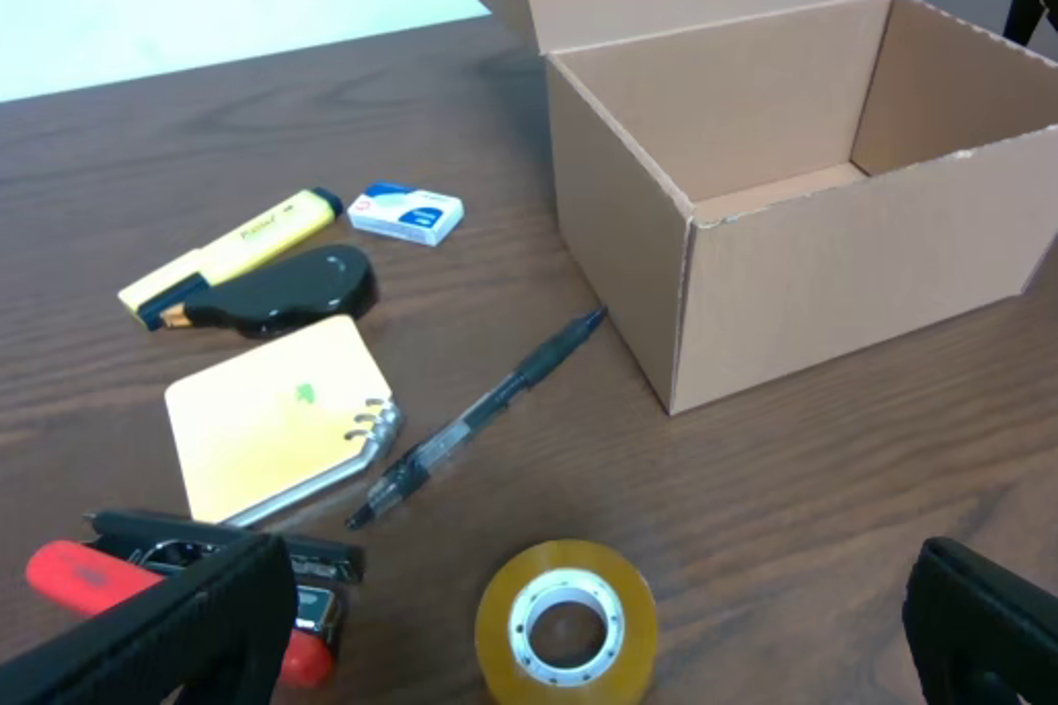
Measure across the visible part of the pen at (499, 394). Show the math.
True span ≈ 14.5 cm
Edges: (347, 526), (601, 308)
Span in the image = √((601 - 347)² + (526 - 308)²) = 335 px
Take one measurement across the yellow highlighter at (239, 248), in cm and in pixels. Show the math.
True span ≈ 11.4 cm
Edges: (133, 312), (332, 193)
Span in the image = √((332 - 133)² + (312 - 193)²) = 232 px
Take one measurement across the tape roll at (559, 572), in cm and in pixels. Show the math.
True span ≈ 5.4 cm
Edges: (477, 622), (656, 622)
Span in the image = 656 - 477 = 179 px
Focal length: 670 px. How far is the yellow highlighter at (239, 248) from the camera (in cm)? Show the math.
Depth = focal length · true span / span in the image = 670 · 11.4 / 232 = 32.9 cm
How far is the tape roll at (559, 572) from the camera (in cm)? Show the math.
Depth = focal length · true span / span in the image = 670 · 5.4 / 179 = 20.2 cm
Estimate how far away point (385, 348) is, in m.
0.307
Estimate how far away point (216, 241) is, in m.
0.340
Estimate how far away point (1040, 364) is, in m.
0.293
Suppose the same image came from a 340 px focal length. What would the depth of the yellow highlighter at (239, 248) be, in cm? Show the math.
Depth = focal length · true span / span in the image = 340 · 11.4 / 232 = 16.7 cm
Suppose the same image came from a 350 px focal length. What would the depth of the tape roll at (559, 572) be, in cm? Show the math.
Depth = focal length · true span / span in the image = 350 · 5.4 / 179 = 10.6 cm
